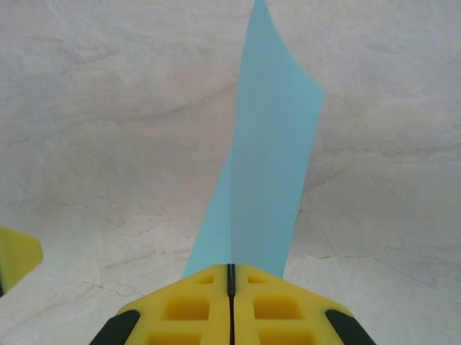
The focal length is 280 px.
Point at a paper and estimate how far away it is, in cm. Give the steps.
Position in the image: (253, 206)
Opposite edges: (233, 140), (308, 159)
Apparent size = √((308 - 233)² + (159 - 140)²) = 77 px
True size ≈ 9.3 cm
Depth = focal length · true size / apparent size = 280 · 9.3 / 77 = 33.8 cm
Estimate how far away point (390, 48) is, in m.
0.369
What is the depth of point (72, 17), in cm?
45.6
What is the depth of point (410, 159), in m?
0.318
